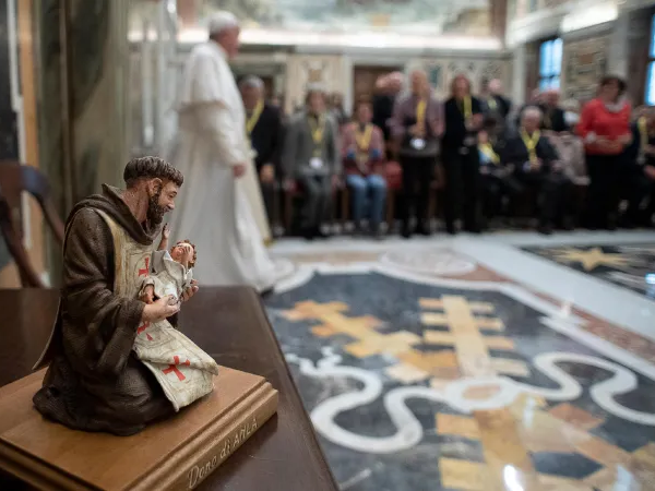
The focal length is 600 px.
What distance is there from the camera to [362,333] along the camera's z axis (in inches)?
131

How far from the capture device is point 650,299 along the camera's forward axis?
166 inches

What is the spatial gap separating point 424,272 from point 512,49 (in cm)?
1002

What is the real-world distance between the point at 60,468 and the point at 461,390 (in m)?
2.13

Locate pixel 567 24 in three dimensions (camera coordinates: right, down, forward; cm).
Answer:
(452, -417, 1134)

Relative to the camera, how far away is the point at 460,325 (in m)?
3.51

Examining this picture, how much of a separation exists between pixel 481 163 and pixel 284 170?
2.46 metres

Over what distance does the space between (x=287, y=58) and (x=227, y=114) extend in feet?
32.0

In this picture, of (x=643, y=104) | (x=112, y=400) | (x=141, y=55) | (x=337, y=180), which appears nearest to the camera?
(x=112, y=400)

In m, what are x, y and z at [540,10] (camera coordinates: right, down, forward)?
(4.35, -4.80, 12.24)

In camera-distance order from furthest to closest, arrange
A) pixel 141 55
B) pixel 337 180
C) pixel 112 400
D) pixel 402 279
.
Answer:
pixel 337 180 → pixel 141 55 → pixel 402 279 → pixel 112 400

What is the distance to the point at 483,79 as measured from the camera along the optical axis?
43.7ft

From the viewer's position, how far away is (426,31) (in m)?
13.3

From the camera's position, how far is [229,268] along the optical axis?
373cm

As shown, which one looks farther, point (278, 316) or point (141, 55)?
point (141, 55)

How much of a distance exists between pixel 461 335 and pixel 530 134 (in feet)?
16.0

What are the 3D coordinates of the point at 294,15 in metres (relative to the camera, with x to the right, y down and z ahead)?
(-0.71, -4.91, 12.78)

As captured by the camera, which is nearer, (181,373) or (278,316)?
(181,373)

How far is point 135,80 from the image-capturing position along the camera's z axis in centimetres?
540

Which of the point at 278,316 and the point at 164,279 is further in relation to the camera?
the point at 278,316

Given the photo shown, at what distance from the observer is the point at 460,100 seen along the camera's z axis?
6.64 metres

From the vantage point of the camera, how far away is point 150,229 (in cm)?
81

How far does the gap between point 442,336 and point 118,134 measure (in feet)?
6.52
